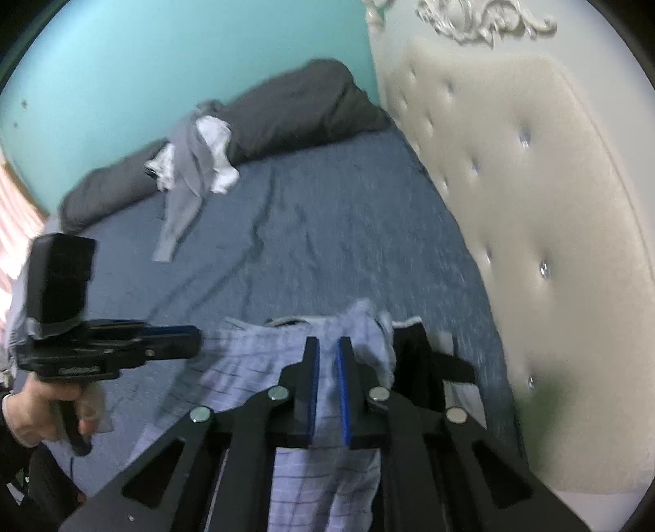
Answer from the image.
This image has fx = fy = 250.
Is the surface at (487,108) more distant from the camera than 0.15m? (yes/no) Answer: yes
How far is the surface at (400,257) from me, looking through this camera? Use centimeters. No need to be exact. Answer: about 41cm
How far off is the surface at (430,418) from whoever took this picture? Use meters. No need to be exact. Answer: about 0.07m
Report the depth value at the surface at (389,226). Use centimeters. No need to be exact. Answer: about 46cm
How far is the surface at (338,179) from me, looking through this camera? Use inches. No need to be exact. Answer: about 24in
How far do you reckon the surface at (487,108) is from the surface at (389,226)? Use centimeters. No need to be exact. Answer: about 29cm
